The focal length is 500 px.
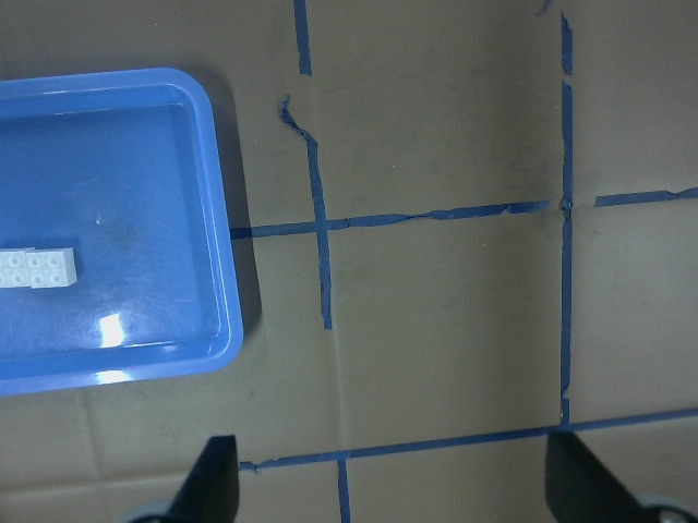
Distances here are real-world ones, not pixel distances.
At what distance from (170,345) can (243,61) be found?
271 millimetres

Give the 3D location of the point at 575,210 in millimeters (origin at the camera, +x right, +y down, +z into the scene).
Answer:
(213, -46, 490)

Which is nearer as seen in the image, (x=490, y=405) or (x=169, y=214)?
(x=169, y=214)

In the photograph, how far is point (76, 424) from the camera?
493mm

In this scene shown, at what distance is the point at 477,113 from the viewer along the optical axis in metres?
0.464

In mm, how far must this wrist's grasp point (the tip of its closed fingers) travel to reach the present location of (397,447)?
390

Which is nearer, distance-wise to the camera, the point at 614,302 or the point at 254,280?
the point at 254,280

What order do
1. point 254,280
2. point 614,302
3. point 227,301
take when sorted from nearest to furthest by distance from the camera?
point 227,301 < point 254,280 < point 614,302

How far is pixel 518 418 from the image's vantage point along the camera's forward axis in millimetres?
528

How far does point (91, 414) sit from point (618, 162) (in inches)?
22.35

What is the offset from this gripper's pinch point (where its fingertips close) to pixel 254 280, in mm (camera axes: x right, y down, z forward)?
(-106, -39, 318)

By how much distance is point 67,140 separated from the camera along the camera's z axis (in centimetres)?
44.0

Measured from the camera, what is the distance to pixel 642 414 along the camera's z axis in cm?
54.0

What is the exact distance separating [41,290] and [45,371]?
0.074m

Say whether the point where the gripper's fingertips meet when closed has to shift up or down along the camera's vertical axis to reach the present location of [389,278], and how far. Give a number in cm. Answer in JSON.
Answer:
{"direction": "up", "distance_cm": 4.0}

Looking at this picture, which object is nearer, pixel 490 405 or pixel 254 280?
pixel 254 280

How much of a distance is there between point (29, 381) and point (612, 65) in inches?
23.81

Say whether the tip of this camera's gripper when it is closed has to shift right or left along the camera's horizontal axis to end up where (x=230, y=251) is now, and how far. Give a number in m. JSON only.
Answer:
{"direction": "left", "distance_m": 0.119}

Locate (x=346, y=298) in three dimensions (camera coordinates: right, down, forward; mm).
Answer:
(-9, 39, 488)

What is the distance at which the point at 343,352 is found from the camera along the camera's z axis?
0.498 meters

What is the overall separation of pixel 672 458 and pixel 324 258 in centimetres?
44.5

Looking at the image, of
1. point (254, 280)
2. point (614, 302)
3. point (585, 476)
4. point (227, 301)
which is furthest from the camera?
point (614, 302)

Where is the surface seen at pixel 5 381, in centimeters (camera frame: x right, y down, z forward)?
(-31.4, 11.1, 45.0)

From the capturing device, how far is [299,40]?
1.443ft

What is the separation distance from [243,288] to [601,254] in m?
0.352

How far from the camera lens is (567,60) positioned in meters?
0.461

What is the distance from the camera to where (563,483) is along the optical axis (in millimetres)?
133
